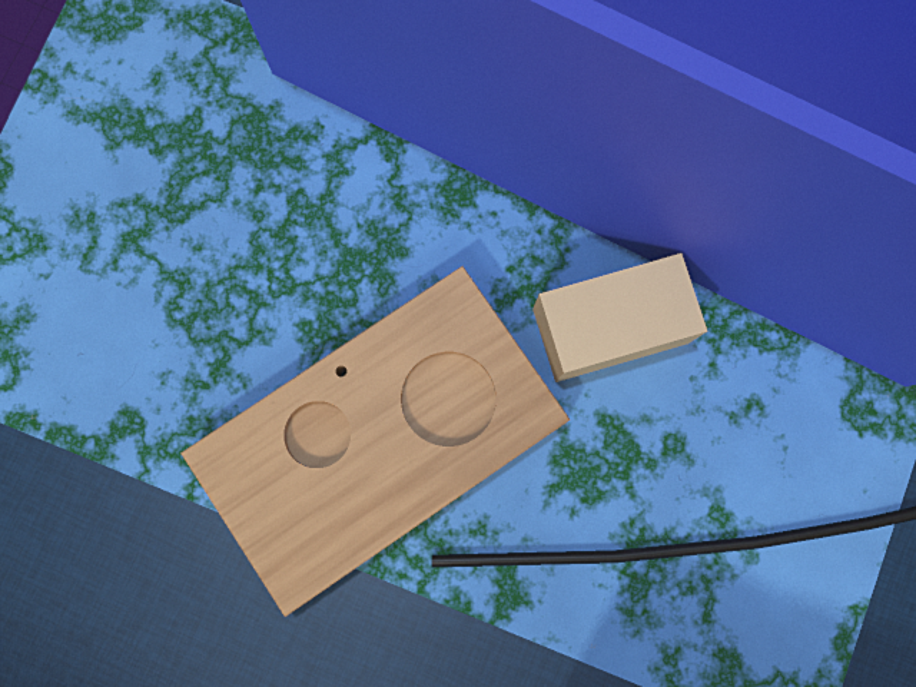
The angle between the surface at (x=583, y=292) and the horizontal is 0 deg.
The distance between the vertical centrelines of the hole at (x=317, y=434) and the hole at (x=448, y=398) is 57 mm.
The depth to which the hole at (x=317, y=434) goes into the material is 6 mm.
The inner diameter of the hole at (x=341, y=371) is 5 mm.
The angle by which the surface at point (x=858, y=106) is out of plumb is 90 deg.
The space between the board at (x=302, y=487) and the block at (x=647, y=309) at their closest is 7 mm.
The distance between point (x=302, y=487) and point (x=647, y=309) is 162 mm.
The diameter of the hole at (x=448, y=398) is 41 mm.
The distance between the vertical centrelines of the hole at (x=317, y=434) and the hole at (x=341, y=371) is 29 mm.
